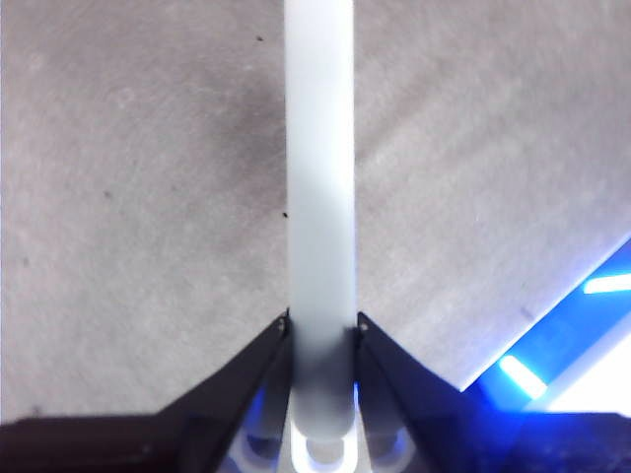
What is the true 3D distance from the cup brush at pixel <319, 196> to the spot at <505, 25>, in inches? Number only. 9.3
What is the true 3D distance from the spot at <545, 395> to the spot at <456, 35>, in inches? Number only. 9.0
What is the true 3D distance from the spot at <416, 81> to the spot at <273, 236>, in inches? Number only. 5.3
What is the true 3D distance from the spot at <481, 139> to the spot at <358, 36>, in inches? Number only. 4.0
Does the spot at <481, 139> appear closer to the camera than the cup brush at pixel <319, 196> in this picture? No.
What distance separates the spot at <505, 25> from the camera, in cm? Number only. 28.0
